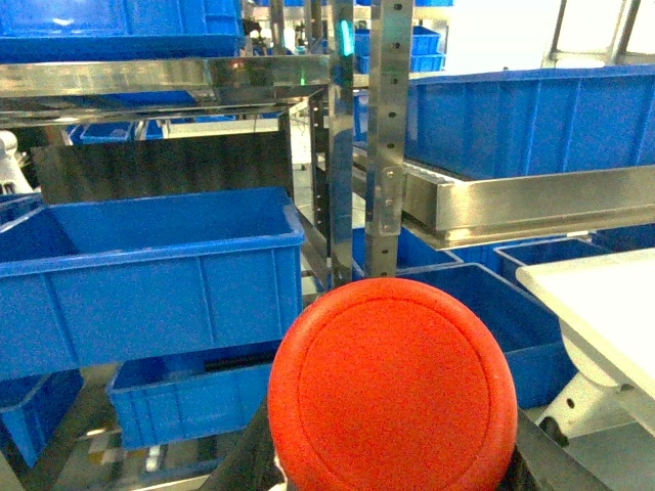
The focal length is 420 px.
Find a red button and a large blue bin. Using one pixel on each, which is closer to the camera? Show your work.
Red button: pixel (394, 394), depth ≈ 6.7 cm
Large blue bin: pixel (155, 277), depth ≈ 52.5 cm
Depths: 6.7 < 52.5
Closer to the camera: red button
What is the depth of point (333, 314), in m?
0.07
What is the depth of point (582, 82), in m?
0.58
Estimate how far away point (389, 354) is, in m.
0.07
